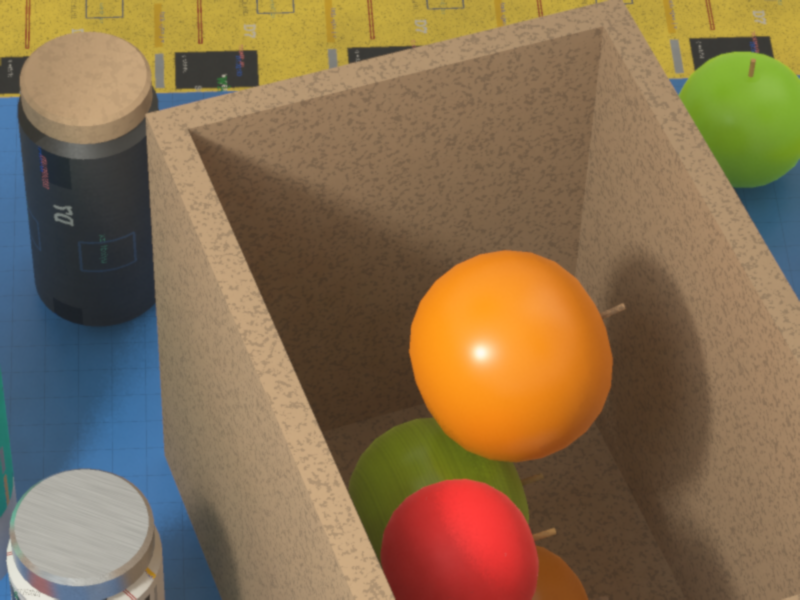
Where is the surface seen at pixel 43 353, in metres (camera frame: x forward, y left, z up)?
(1.352, 0.162, -0.024)

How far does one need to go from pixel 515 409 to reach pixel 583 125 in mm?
171

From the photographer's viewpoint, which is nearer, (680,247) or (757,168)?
(680,247)

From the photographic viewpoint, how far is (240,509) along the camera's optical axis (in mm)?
1170

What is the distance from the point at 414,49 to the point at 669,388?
0.178 m

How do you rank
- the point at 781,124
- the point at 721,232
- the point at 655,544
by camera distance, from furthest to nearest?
the point at 781,124 > the point at 655,544 > the point at 721,232

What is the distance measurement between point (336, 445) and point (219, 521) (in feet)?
0.358

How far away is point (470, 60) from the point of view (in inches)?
46.16

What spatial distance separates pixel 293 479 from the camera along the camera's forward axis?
1.054 metres

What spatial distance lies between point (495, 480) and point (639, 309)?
0.403 feet

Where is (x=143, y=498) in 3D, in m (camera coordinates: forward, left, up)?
(1.149, 0.099, -0.077)

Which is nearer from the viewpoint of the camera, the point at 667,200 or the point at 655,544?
the point at 667,200

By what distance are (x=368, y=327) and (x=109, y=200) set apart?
0.126m

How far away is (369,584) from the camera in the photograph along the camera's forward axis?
39.78 inches

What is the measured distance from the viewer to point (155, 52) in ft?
8.779

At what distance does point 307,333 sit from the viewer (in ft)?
4.155

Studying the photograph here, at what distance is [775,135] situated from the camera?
1387 mm

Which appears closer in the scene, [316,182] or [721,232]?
[721,232]

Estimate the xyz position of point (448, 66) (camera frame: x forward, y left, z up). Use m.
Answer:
(1.170, -0.019, 0.092)

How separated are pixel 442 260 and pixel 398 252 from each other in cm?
2.4

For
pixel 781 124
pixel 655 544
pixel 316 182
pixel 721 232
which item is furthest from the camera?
pixel 781 124

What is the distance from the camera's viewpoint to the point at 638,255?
1216 millimetres

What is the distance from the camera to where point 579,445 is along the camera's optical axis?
1323 mm
